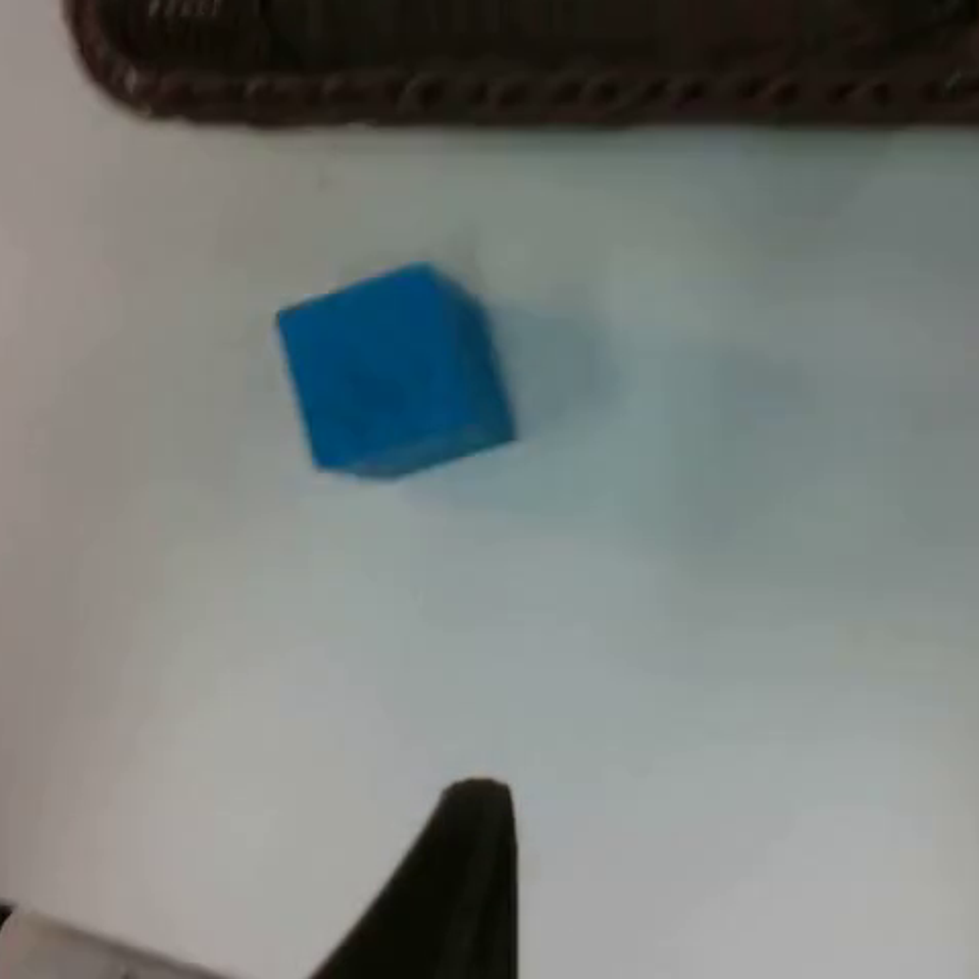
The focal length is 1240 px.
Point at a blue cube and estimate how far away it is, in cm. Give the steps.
Pixel: (390, 355)
Edges: (299, 399), (492, 347)
Size in the image = sqrt((492 - 299)**2 + (399 - 347)**2) = 200 px
True size ~ 6.1 cm
Distance = focal length * true size / size in the image = 1240 * 6.1 / 200 = 37.8 cm
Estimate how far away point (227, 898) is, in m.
0.409
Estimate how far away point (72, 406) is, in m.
0.432
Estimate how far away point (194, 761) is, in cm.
41.4
